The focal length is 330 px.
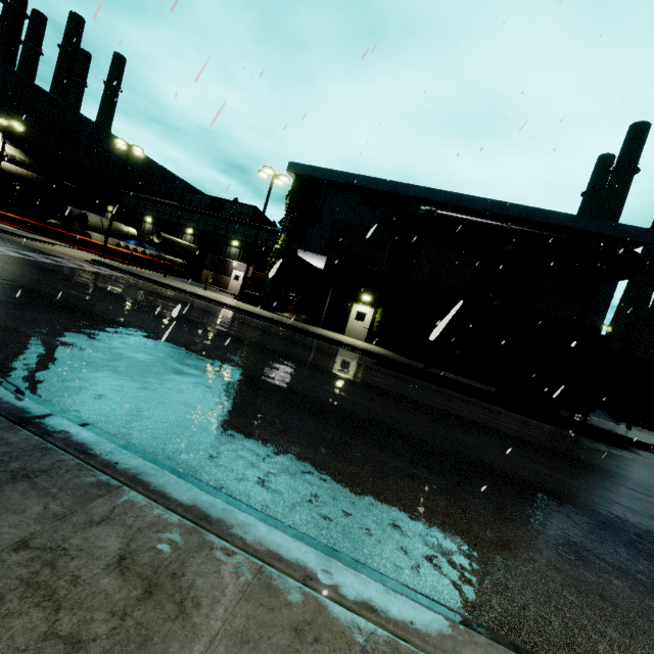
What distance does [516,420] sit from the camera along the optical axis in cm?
1202

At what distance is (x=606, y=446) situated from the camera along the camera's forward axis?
12.4 metres

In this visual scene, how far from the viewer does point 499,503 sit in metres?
4.83

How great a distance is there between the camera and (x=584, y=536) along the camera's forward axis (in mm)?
4586

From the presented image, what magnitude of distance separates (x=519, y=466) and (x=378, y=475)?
410cm

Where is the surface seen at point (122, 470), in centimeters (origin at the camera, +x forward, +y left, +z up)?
(267, 167, -117)

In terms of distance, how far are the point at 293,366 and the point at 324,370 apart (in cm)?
120

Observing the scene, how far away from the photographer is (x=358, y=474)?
4402 mm

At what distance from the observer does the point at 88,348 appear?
6027 millimetres

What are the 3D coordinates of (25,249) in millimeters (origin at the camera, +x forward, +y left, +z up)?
(18641, 17213, 4398)

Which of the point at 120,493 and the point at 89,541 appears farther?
the point at 120,493

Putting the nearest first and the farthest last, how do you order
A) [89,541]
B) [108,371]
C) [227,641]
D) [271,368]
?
[227,641] → [89,541] → [108,371] → [271,368]

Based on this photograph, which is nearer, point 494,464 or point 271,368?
point 494,464

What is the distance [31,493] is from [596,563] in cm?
586

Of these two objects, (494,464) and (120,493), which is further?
(494,464)

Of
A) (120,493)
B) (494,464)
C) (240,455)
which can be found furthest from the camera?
(494,464)

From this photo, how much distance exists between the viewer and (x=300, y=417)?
584cm

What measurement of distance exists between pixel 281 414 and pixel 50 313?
621 centimetres

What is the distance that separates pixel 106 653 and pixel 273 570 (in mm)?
962

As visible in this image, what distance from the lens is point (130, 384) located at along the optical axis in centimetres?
504

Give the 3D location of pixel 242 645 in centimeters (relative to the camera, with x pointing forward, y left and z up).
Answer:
(169, 44, -164)

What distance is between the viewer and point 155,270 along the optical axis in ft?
102

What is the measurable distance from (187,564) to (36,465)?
1465 mm
